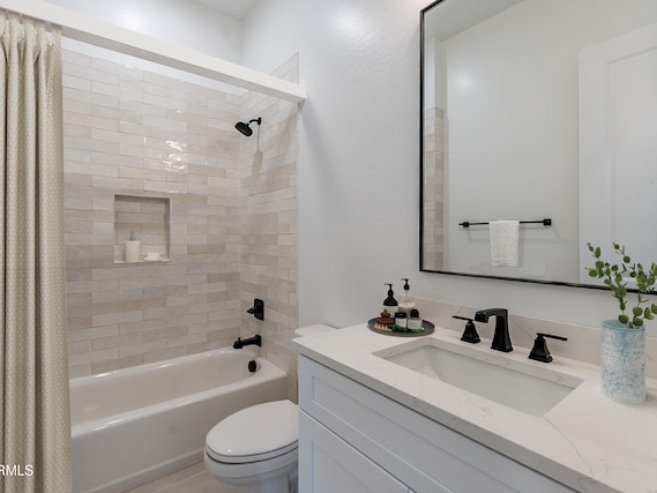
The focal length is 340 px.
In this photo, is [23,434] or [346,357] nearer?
[346,357]

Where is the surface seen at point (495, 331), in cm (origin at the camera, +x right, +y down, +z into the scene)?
(51, 26, 105)

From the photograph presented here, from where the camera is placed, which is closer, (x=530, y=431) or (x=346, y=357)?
(x=530, y=431)

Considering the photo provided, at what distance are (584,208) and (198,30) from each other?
108 inches

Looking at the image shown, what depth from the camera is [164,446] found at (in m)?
1.80

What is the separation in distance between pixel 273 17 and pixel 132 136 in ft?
4.12

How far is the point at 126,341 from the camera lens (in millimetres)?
2254

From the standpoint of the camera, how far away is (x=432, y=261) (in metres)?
1.33

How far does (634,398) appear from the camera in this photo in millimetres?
727

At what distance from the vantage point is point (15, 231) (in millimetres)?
1272

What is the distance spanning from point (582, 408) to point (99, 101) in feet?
9.04

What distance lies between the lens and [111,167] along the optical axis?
2.19 m

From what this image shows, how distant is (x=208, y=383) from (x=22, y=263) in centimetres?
155

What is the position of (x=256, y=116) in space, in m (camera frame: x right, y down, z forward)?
(-0.53, -0.97, 2.51)

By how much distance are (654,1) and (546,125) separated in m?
0.33

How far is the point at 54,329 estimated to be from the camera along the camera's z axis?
4.34 ft

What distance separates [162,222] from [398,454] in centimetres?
226

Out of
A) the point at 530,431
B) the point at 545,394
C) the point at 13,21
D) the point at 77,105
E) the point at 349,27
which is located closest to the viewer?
the point at 530,431

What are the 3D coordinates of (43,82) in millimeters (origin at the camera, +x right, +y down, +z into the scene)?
(-1146, -658, 1335)

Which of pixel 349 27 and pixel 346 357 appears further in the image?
pixel 349 27

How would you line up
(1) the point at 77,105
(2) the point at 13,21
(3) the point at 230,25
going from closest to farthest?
(2) the point at 13,21
(1) the point at 77,105
(3) the point at 230,25

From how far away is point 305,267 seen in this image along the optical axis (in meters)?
2.02

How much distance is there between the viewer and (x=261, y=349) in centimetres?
246
